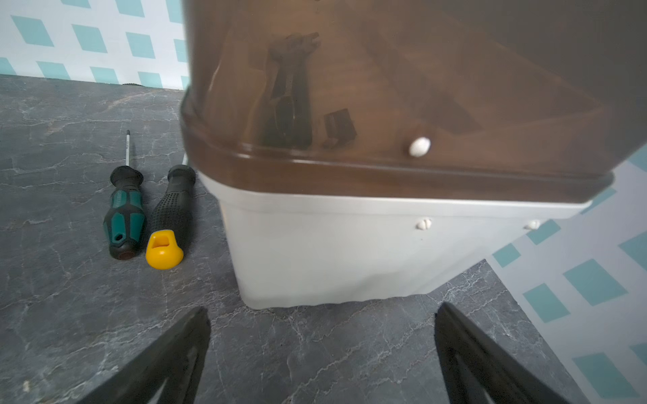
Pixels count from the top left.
Input: Which sits further from the lens, the point at (249, 379) or the point at (349, 319)?
Output: point at (349, 319)
Input: Let me check the distance from the point at (431, 297) to the point at (414, 131). Report lengths in centimetres. Just the number.
Output: 18.5
Input: Of the point at (572, 197) and the point at (429, 385), which lies nearer to the camera?
Output: point at (572, 197)
Input: Please tell me the depth of the point at (431, 297) as seen from the camera. Report lengths in centimetres. Just the number.
Output: 20.7
